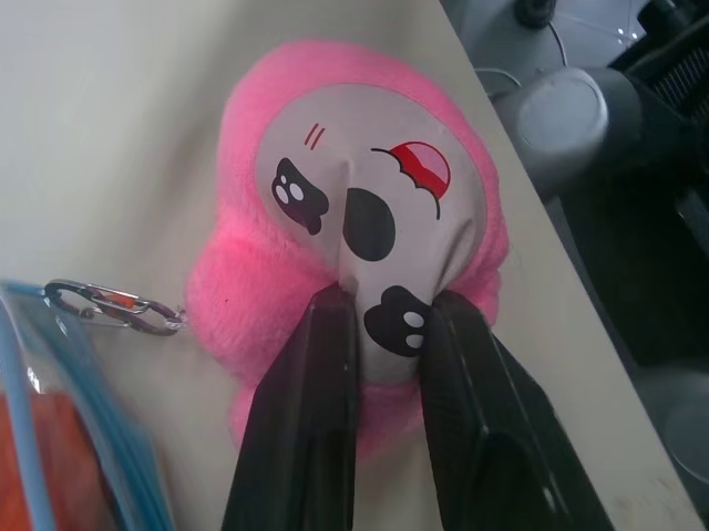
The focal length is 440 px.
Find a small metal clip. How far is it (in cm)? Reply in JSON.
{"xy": [126, 309], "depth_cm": 12.4}
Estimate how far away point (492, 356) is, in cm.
6.9
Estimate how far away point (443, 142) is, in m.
0.090
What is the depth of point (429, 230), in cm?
8.4
